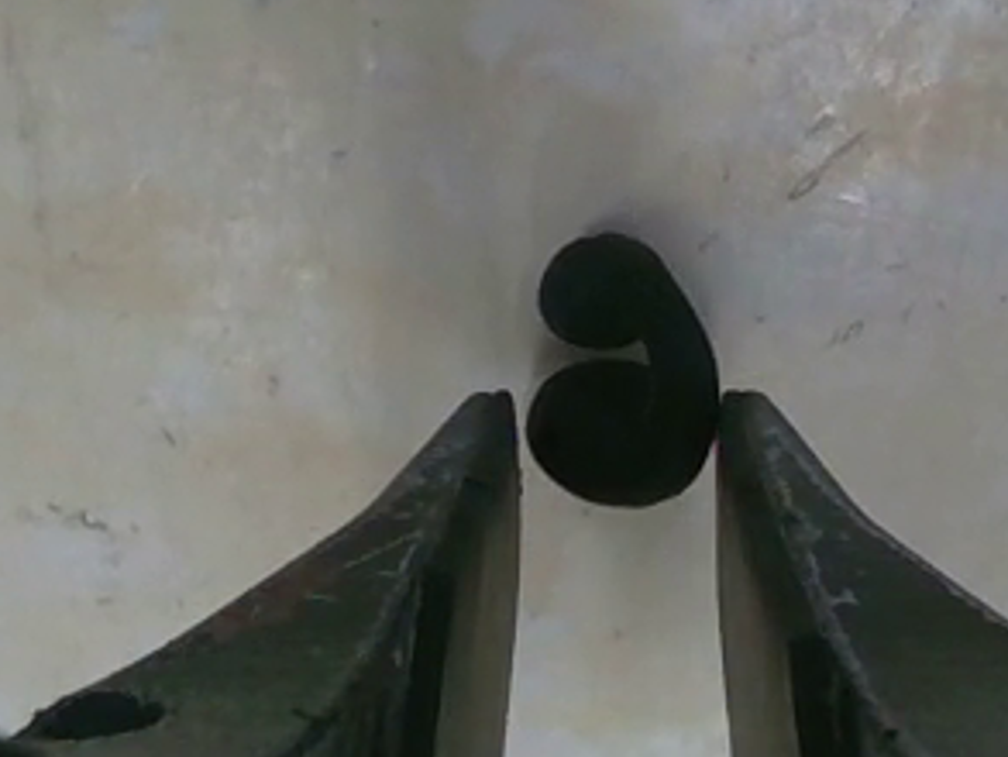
The span of the black hooked earbud near column 620, row 421 from edge to edge is 1.6 centimetres.
At its longest, the black hooked earbud near column 620, row 421 measures roughly 2.7 centimetres.
The black hooked earbud near column 620, row 421 appears at a camera distance of 15.5 centimetres.
